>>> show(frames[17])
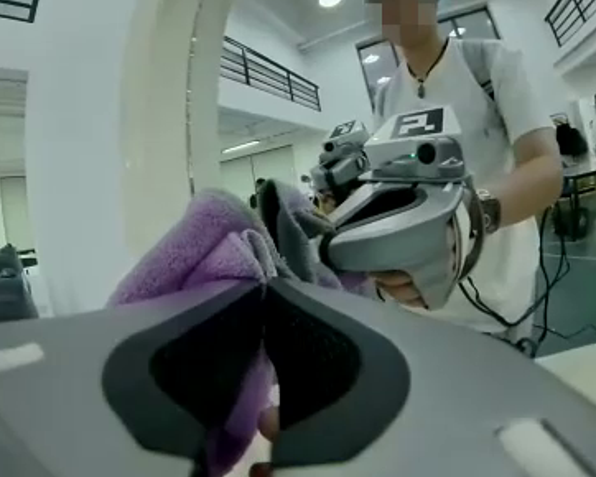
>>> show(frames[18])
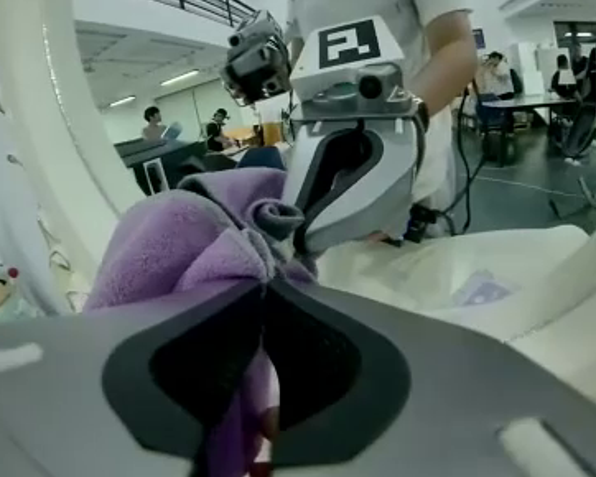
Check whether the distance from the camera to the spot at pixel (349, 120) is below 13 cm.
Nope.

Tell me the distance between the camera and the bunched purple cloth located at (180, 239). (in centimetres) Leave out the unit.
11.2

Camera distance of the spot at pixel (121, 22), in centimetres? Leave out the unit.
165.0

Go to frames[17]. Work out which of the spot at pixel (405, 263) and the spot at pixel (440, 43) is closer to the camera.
spot at pixel (405, 263)

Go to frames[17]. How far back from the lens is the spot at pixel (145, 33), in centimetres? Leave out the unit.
11.3

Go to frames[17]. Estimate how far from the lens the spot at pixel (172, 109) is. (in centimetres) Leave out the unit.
14.5

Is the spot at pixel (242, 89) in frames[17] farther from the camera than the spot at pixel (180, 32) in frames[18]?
Yep.

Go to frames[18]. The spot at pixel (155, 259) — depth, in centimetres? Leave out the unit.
10.7

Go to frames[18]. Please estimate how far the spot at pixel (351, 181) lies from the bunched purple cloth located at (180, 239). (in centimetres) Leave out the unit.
9.7

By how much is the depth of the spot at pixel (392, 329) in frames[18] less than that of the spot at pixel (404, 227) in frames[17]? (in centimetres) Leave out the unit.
7.7

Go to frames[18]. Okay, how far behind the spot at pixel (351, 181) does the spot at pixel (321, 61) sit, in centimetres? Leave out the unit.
2.5

